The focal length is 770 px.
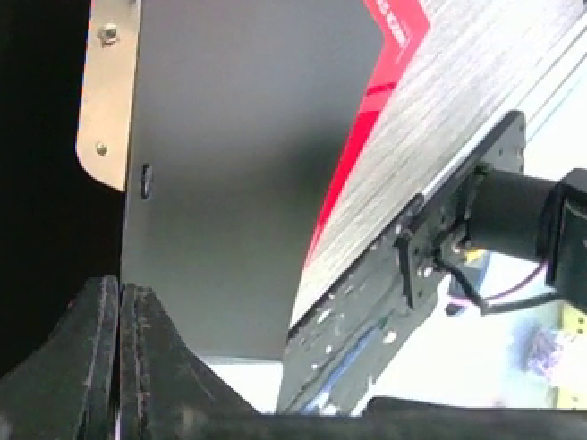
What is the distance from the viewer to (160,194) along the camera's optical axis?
165 millimetres

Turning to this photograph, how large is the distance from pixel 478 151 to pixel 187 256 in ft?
1.618

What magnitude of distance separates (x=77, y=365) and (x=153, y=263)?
7.4 centimetres

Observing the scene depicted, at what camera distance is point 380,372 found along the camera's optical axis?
59.1 centimetres

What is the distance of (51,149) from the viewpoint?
6.21 inches

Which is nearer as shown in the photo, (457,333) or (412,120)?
(412,120)

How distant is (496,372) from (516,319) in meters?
0.058

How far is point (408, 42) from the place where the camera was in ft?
1.638

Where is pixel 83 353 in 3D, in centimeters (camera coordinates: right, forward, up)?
(-2.7, 9.8, -1.7)

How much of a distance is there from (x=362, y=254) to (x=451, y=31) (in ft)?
0.552

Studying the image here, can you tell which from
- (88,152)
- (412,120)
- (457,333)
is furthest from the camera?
(457,333)

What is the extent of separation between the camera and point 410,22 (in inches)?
19.57

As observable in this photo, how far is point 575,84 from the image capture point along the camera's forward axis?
0.817 metres

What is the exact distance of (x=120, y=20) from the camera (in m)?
0.151

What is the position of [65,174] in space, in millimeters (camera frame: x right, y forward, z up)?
(-48, 157, 10)

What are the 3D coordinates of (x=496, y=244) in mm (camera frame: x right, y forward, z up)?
(146, 624, -17)

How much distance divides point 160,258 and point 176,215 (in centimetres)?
1.1

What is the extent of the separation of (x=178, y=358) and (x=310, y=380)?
0.427 metres

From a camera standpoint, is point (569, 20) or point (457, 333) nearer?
point (457, 333)

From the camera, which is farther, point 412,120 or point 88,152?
point 412,120

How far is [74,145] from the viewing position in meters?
0.155

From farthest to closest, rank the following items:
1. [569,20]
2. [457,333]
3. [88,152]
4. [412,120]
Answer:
[569,20] > [457,333] > [412,120] > [88,152]

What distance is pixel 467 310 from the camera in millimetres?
719
